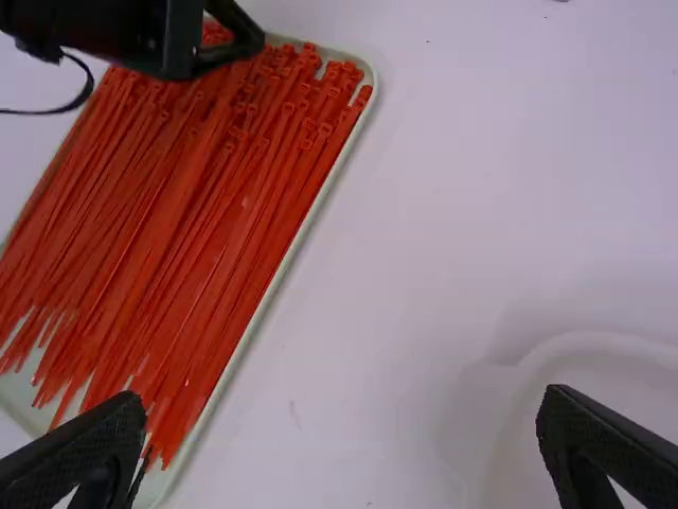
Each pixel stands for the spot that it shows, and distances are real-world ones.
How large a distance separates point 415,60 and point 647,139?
16.9 cm

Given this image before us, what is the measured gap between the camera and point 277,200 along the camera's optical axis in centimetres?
30.8

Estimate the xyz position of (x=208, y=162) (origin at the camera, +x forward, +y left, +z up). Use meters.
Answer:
(0.332, 0.106, 0.077)

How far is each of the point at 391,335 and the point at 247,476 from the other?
0.135 meters

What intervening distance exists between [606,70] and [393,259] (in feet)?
0.639

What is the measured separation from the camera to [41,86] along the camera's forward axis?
0.421m

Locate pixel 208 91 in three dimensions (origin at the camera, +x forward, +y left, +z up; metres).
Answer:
(0.352, 0.113, 0.143)

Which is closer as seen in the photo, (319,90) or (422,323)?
(422,323)

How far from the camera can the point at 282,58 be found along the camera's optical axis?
341 millimetres

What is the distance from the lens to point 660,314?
23.8 cm

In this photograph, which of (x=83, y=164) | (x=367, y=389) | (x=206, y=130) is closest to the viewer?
(x=367, y=389)

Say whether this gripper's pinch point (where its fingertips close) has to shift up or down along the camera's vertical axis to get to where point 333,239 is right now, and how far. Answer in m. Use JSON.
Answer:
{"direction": "up", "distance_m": 0.049}

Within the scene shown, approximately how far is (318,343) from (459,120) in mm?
188

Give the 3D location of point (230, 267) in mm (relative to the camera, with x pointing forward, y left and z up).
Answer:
(306, 81, -6)

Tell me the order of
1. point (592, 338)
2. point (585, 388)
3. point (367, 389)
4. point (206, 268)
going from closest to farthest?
point (592, 338), point (585, 388), point (367, 389), point (206, 268)

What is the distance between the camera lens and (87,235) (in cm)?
35.2

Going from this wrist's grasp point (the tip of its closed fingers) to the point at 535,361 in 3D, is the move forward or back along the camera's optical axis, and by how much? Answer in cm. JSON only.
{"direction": "forward", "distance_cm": 11.7}

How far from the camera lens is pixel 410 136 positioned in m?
0.307

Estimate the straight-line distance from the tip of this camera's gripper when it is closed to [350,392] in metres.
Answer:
0.186

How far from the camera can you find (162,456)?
0.288 m

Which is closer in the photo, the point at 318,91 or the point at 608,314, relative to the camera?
the point at 608,314

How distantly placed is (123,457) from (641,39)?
0.371 metres

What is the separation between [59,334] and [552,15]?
45.6 cm

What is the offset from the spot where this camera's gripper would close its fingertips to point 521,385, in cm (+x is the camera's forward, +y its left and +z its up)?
(11.7, -9.2, -3.0)

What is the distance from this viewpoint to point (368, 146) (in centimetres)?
31.4

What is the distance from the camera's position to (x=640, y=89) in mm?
273
